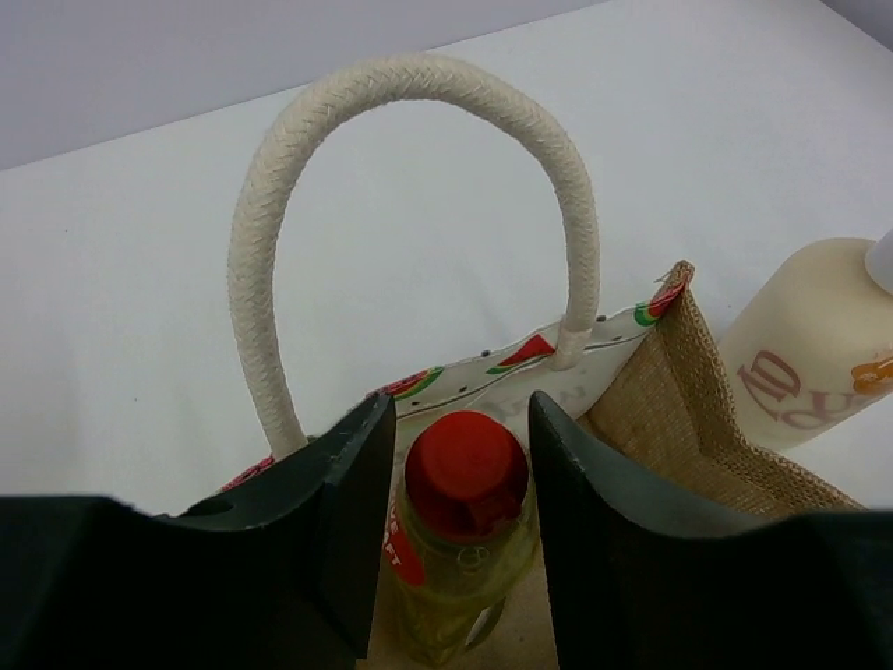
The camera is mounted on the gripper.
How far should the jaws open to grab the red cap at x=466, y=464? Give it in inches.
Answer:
1.1 inches
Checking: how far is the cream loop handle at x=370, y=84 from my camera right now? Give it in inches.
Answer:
4.3 inches
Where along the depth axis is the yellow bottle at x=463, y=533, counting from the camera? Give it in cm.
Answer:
12.3 centimeters
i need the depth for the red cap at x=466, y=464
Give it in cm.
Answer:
12.1 centimeters
